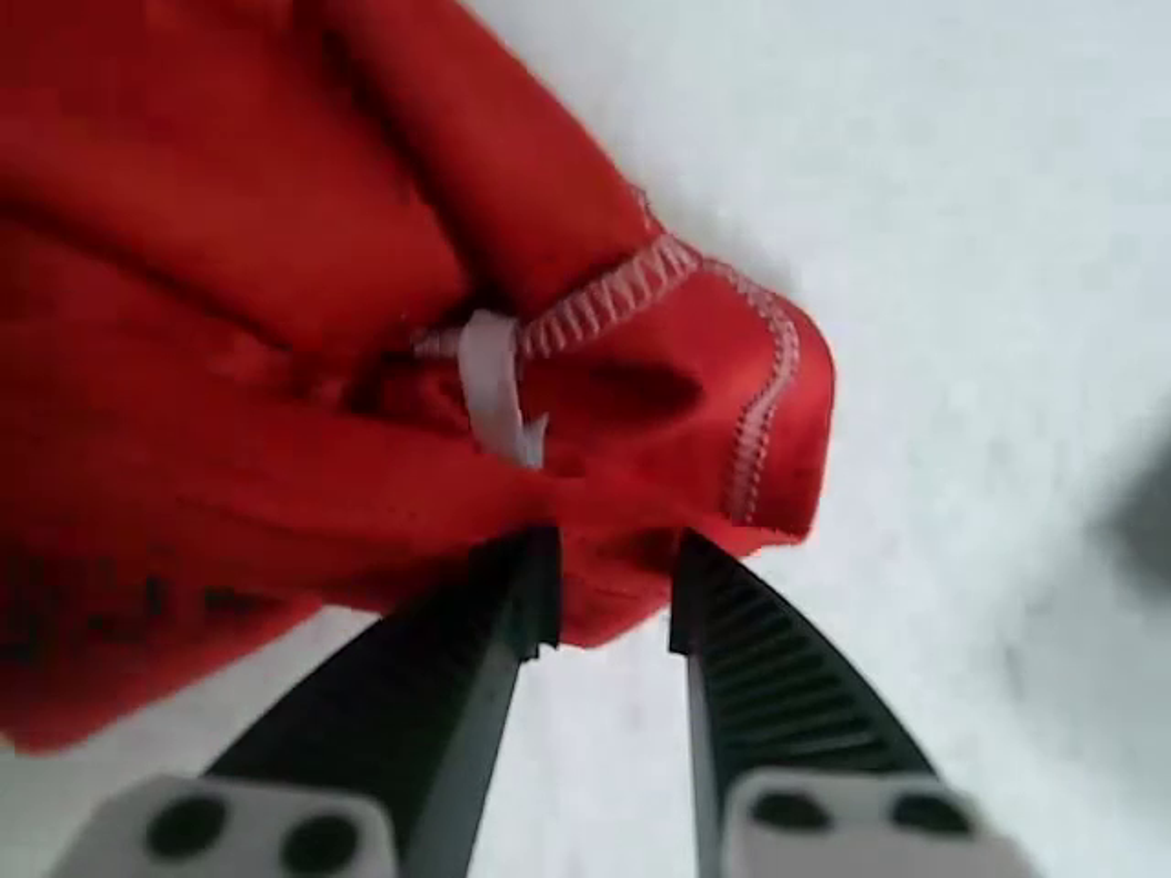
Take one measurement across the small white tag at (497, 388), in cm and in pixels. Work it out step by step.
Actual size ≈ 2.4 cm
Edge pixels: (474, 315), (522, 464)
Size in pixels = √((522 − 474)² + (464 − 315)²) = 157 px
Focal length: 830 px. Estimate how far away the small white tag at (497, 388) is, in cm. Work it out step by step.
Distance = focal length × actual size ÷ size in pixels = 830 × 2.4 ÷ 157 = 12.7 cm
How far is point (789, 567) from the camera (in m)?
0.163
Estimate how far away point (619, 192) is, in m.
0.120
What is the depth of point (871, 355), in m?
0.157
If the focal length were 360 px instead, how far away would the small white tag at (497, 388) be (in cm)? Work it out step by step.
Distance = focal length × actual size ÷ size in pixels = 360 × 2.4 ÷ 157 = 5.5 cm
